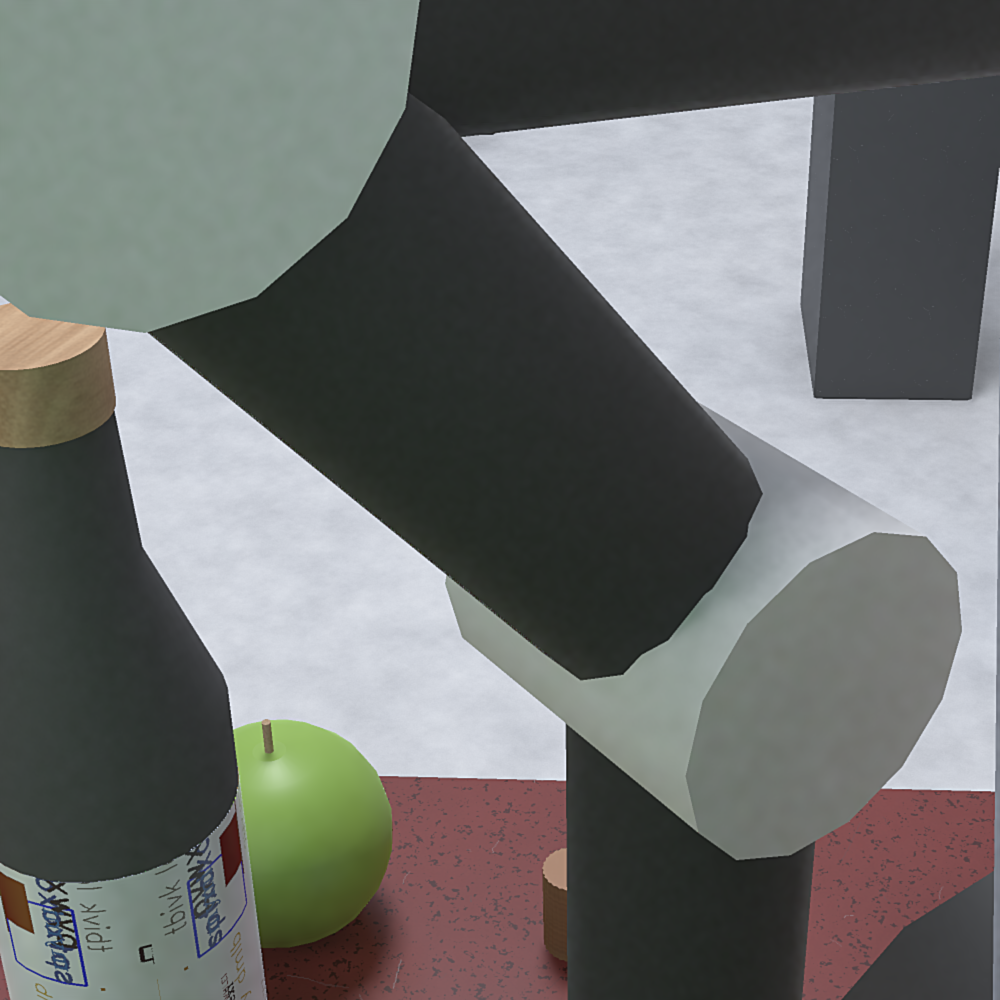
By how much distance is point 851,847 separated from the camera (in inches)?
23.00

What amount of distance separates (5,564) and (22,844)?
0.064 metres

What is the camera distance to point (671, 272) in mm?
2413

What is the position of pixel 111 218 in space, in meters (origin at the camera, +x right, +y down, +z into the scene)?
(-0.044, -0.032, 0.218)

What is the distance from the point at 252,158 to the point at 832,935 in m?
0.387

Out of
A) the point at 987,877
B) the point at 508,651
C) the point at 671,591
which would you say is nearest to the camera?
the point at 987,877

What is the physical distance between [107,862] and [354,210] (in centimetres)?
20.7

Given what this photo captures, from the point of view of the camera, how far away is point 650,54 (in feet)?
0.987

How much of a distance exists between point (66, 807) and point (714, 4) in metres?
0.212

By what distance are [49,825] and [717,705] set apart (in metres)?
0.157

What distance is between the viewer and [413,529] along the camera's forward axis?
30.3cm

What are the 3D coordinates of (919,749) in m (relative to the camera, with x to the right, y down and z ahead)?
(0.352, 0.209, 1.624)

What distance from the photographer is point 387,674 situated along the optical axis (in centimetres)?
172.9

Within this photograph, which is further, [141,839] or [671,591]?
[141,839]

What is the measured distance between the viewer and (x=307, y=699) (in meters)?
1.701

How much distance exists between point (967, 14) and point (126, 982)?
27.1cm

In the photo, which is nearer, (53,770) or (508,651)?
(508,651)

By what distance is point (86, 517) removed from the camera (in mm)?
385

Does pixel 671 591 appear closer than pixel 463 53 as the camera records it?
No

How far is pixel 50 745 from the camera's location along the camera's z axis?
0.399 meters

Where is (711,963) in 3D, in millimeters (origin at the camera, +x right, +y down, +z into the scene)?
(42, 92, 385)

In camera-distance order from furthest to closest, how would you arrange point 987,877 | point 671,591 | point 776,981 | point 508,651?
point 776,981 → point 508,651 → point 671,591 → point 987,877

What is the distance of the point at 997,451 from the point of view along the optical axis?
202.9 centimetres
